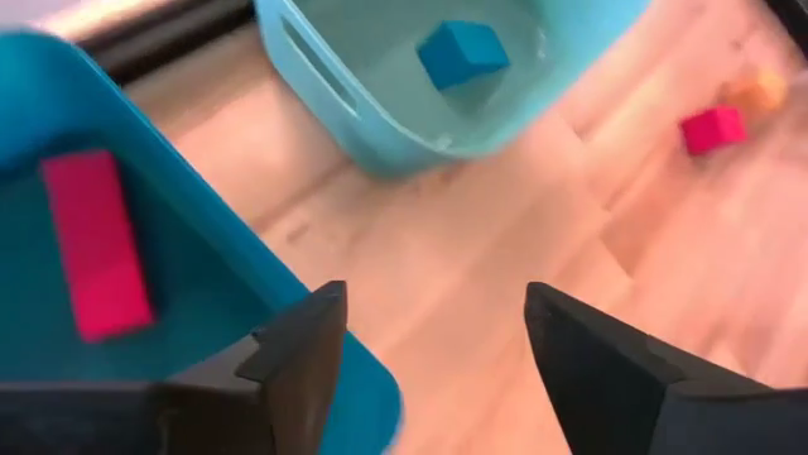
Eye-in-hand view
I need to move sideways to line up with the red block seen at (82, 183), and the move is 0.145 m to the left.
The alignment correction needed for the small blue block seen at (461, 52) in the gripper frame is 0.021 m to the right and 0.072 m up.
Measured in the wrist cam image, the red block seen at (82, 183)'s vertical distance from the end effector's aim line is 0.017 m up.
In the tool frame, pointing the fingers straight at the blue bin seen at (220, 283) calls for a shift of 0.099 m to the left and 0.034 m down.
